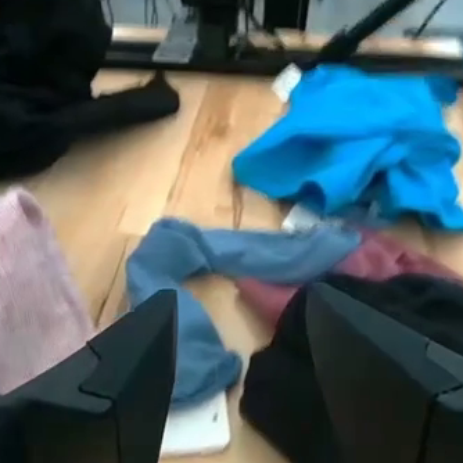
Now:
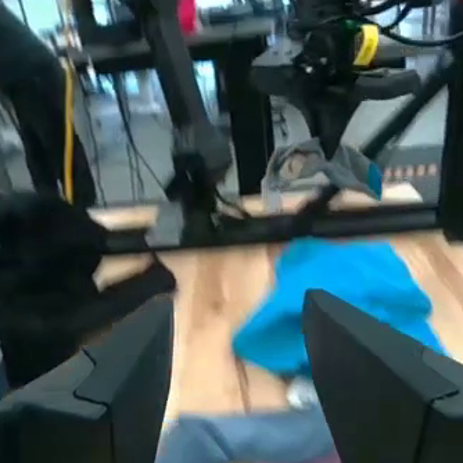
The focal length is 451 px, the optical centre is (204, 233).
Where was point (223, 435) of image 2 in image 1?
[208, 245]
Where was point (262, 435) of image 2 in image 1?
[249, 250]
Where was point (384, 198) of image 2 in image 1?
[426, 50]
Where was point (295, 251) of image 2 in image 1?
[319, 78]
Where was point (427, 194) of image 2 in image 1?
out of view
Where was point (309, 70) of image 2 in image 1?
out of view
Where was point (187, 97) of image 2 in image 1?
out of view
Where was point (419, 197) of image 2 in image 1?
out of view
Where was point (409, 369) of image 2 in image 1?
on the gripper
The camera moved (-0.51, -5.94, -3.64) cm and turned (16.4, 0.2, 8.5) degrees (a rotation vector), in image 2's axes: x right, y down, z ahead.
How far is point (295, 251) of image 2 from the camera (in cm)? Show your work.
Match in image 1: (319, 78)
Lens distortion: small
Without the rotation = (319, 78) rotated by (-16.4, -0.2, -8.5) degrees = (297, 198)
Parallax in y = 198 - 251 = -53 px
Pixels from centre = 198 - 233 = -35 px
Depth = (focal length · move down - pixels from centre · move ahead) / parallax = (451 · (-5.94) - (-35) · (-3.64)) / (-53) = (-2678.94 - 127.4) / (-53) = -2806.34 / (-53) = 52.9 cm
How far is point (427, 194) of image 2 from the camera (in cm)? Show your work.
Match in image 1: out of view, so can't triangulate
Depth by eye ≈ 71.3 cm
